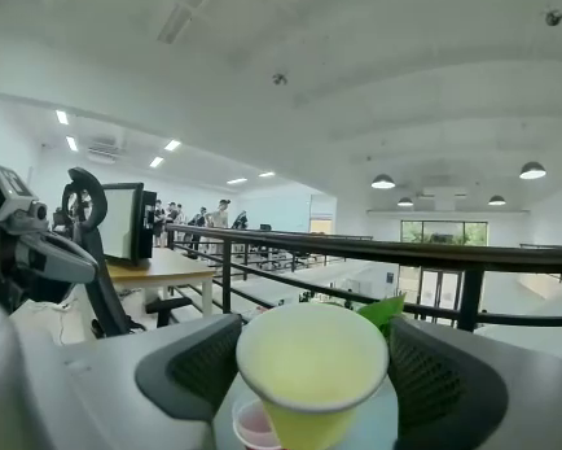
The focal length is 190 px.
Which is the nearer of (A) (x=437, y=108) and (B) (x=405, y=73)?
(B) (x=405, y=73)

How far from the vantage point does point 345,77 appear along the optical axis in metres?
2.723

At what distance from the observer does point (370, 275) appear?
7425mm

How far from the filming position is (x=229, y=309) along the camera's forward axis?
1.393 meters

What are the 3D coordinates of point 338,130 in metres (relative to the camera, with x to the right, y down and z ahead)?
(1.355, -2.331, 4.381)

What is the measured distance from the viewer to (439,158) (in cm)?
424.5

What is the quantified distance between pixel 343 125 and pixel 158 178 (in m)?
6.355

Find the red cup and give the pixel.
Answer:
(259,437)

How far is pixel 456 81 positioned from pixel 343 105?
7.069 ft

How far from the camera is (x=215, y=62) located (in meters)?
2.567

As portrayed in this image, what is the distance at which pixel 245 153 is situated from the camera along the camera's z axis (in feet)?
11.484

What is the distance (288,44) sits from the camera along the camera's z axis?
7.317 ft

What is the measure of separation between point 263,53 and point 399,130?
3.288m

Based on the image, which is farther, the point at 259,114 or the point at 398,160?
the point at 398,160

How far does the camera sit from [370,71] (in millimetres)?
2469

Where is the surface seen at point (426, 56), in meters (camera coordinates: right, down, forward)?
(1.997, -2.489, 1.817)

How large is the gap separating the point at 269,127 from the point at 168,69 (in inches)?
79.95

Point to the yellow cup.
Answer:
(312, 374)

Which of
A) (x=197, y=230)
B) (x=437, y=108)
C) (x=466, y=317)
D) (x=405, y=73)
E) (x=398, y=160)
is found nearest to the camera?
(x=466, y=317)
